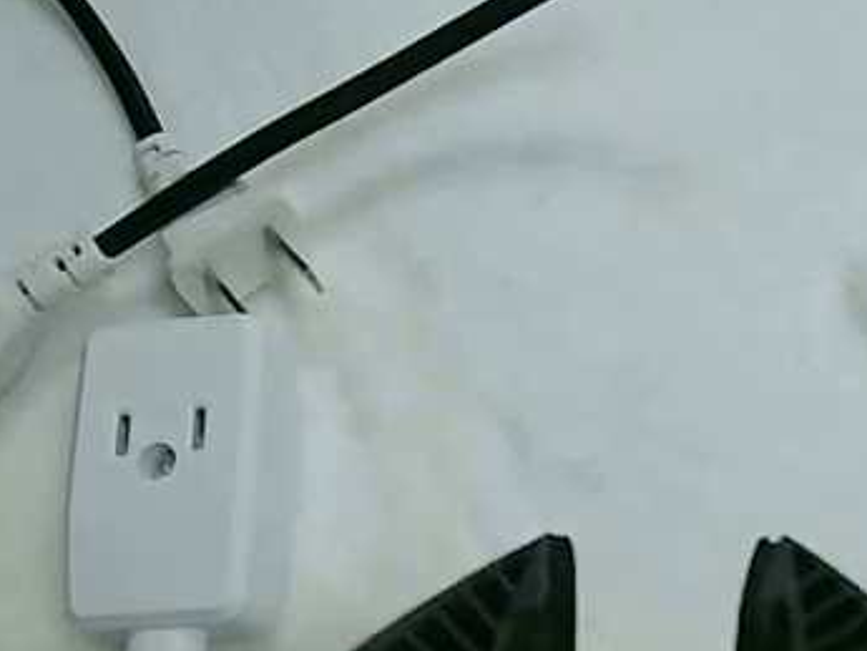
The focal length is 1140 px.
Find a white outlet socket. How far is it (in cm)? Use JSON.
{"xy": [182, 471], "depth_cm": 17.0}
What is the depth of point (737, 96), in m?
0.21
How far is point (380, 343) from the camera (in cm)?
19.8
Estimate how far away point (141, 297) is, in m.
0.20
